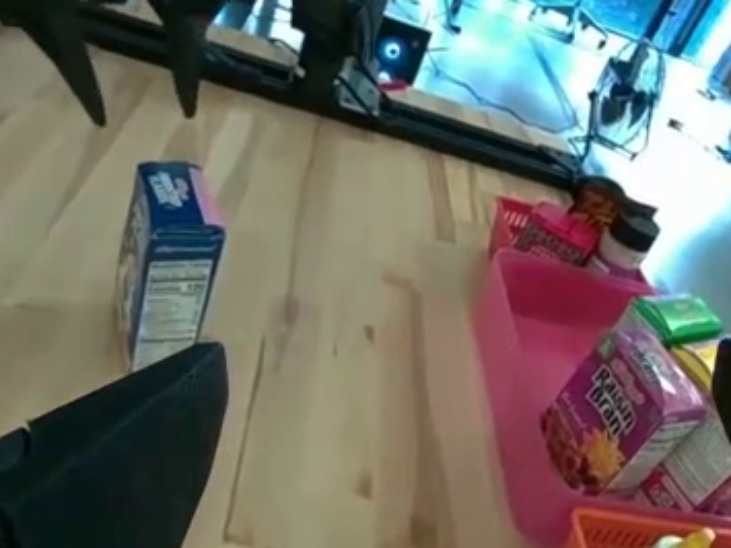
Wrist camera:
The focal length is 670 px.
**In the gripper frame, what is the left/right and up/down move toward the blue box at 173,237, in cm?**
left: 15.4 centimetres; down: 6.6 centimetres

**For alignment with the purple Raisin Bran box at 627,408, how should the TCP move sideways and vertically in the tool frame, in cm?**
right: 12.1 centimetres; down: 18.7 centimetres

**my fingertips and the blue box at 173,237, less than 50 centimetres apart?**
yes

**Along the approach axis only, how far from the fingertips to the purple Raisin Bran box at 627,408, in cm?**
27.7 centimetres

